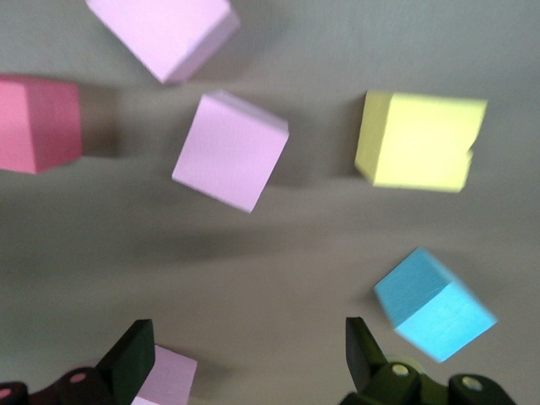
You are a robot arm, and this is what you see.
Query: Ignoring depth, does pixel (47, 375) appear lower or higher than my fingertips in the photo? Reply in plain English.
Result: In the photo, pixel (47, 375) appears lower than the fingertips.
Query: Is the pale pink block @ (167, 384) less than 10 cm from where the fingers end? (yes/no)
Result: no
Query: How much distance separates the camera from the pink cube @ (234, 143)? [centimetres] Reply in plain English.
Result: 20.7 cm from the camera.
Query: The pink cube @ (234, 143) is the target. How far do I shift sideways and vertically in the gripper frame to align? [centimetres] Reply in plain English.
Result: To line the gripper up with the pink cube @ (234, 143) in its own frame, it should move 1.2 cm to the left and 9.3 cm up.
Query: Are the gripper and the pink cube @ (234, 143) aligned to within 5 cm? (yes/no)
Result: no
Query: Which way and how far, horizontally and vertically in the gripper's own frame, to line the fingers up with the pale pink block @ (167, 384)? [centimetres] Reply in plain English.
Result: Move 9.3 cm to the left and 13.9 cm down.
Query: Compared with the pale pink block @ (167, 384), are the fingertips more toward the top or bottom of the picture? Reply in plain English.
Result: The fingertips are nearer the top of the picture than the pale pink block @ (167, 384).
